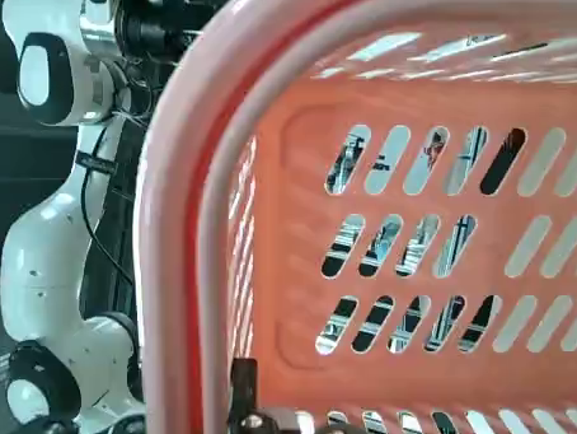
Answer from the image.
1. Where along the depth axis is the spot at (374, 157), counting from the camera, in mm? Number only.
248
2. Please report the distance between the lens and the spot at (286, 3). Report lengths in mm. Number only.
73
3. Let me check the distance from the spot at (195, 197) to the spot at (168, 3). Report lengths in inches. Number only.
21
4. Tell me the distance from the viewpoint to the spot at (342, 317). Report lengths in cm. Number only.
27
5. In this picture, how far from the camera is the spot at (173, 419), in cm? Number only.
9
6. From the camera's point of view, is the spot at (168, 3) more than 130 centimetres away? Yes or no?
No
